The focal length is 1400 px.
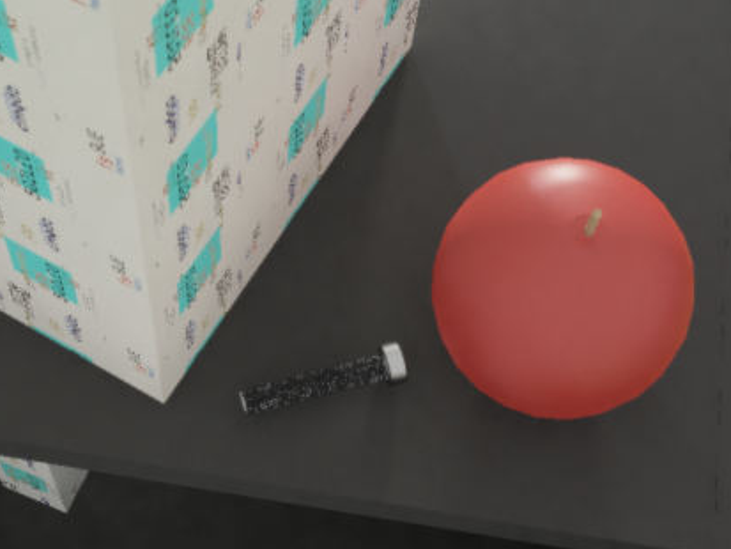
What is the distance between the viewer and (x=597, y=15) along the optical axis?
1.571 ft

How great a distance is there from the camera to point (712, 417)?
1.364ft

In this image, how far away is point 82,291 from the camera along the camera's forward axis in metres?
0.362

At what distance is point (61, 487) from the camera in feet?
1.852

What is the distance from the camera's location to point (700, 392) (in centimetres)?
41.9

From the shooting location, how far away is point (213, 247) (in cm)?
36.9

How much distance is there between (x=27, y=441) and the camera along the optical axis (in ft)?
1.299

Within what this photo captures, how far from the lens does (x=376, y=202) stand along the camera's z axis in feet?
1.441
